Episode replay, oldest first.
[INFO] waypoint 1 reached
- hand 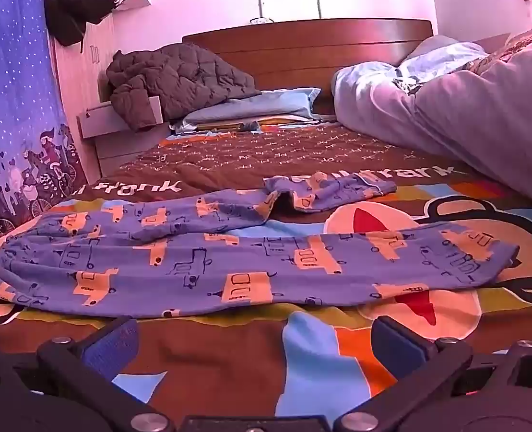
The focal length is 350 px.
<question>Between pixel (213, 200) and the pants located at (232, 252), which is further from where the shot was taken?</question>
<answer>Pixel (213, 200)</answer>
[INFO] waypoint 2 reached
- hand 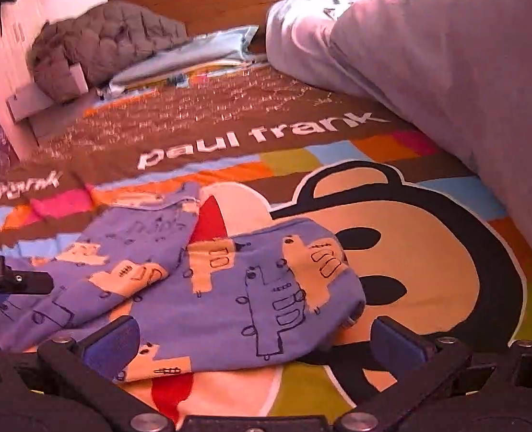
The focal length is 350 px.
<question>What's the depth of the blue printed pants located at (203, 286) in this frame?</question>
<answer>28.8 cm</answer>
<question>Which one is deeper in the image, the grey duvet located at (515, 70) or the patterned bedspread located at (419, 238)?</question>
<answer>The patterned bedspread</answer>
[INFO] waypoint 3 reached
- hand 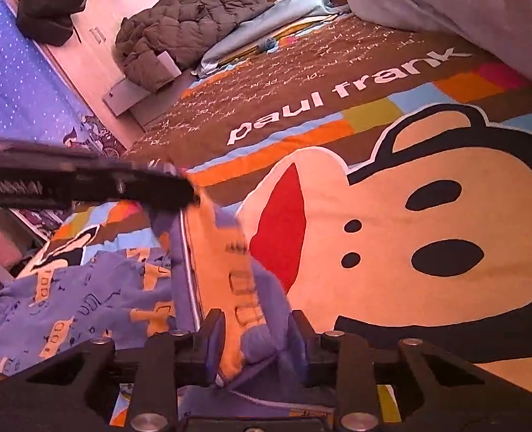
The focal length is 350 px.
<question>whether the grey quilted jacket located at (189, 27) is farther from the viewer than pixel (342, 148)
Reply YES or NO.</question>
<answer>YES</answer>
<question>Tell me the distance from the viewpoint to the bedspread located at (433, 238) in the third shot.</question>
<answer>22.5 cm</answer>
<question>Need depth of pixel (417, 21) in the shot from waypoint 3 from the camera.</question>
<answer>55.6 cm</answer>
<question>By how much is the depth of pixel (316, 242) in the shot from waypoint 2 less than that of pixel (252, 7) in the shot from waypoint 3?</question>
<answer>121.6 cm</answer>
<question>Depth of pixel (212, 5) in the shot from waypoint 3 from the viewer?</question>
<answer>151.6 cm</answer>
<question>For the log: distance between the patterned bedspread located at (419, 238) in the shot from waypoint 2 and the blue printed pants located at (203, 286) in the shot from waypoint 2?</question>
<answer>18.7 cm</answer>
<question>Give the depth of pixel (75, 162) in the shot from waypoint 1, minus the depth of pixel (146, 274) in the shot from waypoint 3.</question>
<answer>93.1 cm</answer>
